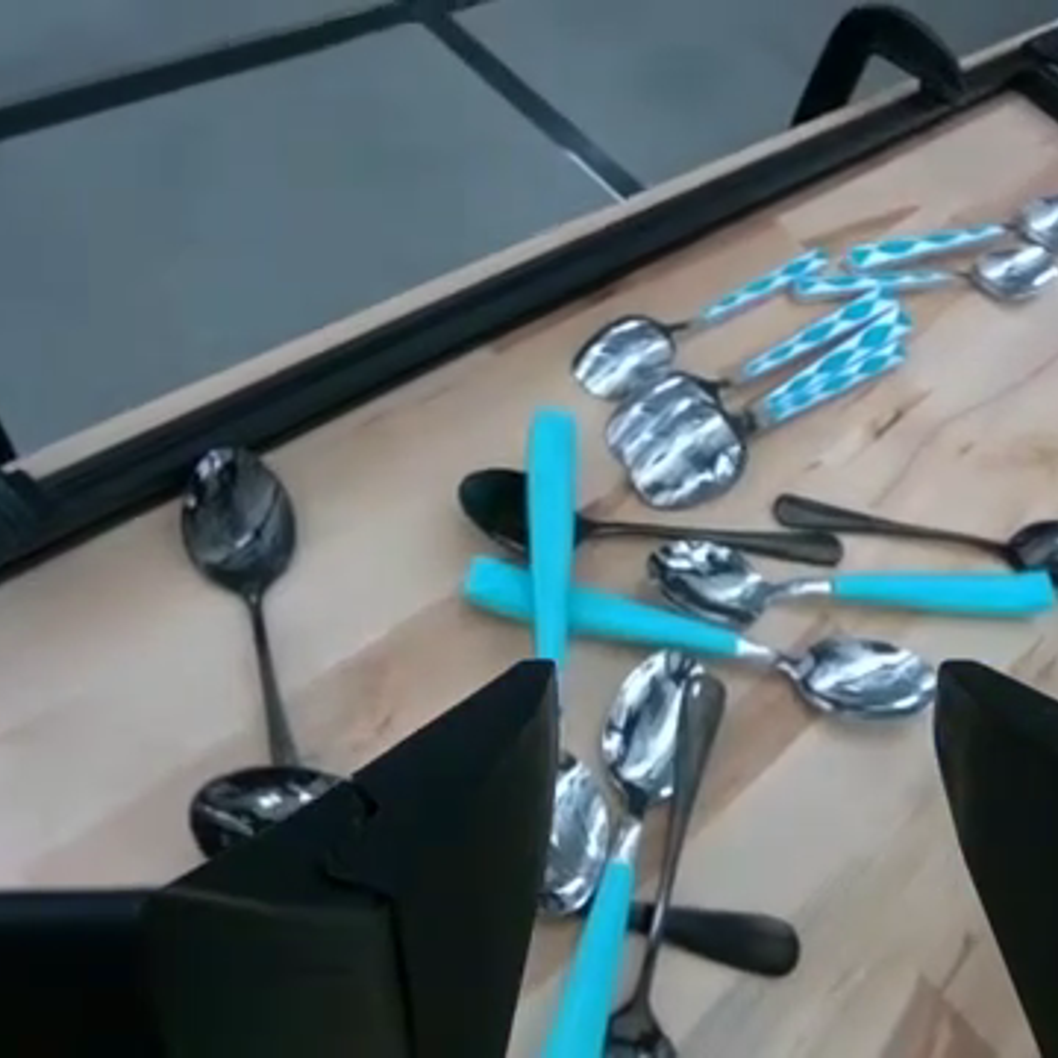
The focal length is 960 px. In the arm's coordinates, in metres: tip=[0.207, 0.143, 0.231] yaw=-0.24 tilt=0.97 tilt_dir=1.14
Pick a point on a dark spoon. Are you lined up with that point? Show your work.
Dark spoon: at (492, 495)
Where the gripper would land if lowered vertically: (503, 1009)
Offset right in the image ≈ -0.024 m
Offset up in the image ≈ 0.181 m
Image right, in the arm's axes = (cos(yaw), sin(yaw)) = (cos(-0.24), sin(-0.24)) = (0.971, -0.238)
Image up, in the arm's axes = (-sin(yaw), cos(yaw)) = (0.238, 0.971)
Move = offset right * image right + offset up * image up = -0.024 * (0.971, -0.238) + 0.181 * (0.238, 0.971) = (0.020, 0.181) m
Target = tip + move = (0.207, 0.143) + (0.020, 0.181) = (0.227, 0.324) m
Length of the move = sqrt(0.020^2 + 0.181^2) = 0.182 m
Lined up (within 0.02 m)? 0.182 >= 0.02, so no
